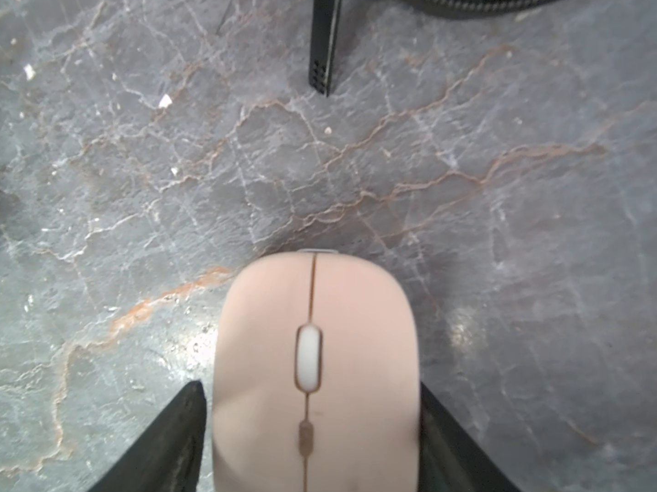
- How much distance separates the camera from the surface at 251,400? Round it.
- ~7 centimetres.
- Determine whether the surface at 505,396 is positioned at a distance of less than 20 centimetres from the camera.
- Yes.
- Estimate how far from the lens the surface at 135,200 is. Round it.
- ~10 centimetres.
